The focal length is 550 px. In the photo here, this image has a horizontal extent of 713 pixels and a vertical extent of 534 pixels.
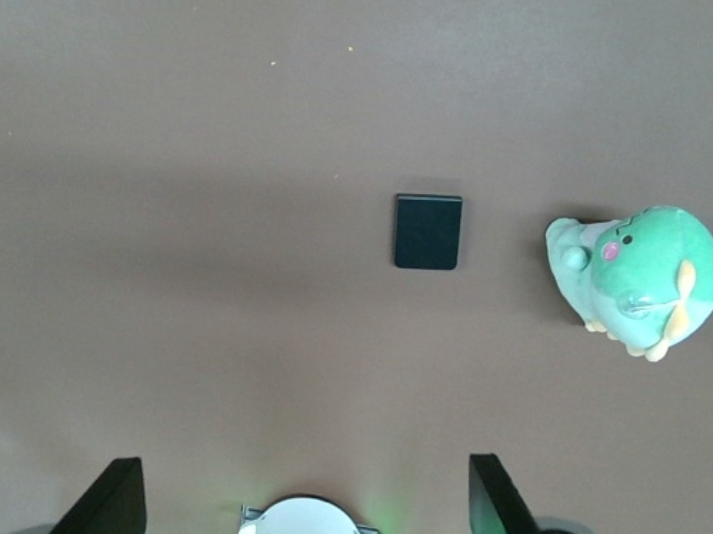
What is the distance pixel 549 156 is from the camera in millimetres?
597

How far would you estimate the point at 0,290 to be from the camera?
0.678 meters

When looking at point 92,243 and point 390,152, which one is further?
point 92,243

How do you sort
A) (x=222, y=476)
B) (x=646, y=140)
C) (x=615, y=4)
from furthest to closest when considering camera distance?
(x=222, y=476) > (x=646, y=140) > (x=615, y=4)

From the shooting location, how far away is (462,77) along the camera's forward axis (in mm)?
579

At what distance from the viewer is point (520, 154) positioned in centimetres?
59.9

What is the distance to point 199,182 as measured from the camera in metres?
0.625

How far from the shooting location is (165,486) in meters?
0.749

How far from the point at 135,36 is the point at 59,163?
0.172 metres

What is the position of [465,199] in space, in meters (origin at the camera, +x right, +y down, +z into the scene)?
(0.120, -0.075, 0.616)

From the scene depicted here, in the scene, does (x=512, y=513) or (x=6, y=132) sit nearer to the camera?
(x=512, y=513)

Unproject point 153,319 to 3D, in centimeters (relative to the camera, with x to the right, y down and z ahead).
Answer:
(-25.1, 6.4, 67.7)

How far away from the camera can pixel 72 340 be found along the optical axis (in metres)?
0.692

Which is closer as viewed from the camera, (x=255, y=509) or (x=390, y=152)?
(x=390, y=152)

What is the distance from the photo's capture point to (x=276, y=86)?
59.2 centimetres

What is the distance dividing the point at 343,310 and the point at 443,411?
7.13 inches

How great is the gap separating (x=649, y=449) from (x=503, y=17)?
0.541 m

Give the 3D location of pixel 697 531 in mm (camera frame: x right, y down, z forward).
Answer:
(442, 343, 720)

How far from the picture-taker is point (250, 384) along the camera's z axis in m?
0.696

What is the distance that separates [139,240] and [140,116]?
144mm

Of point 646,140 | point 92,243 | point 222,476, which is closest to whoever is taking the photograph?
point 646,140

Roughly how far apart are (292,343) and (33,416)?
14.76 inches

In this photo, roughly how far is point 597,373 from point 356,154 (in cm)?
38.6
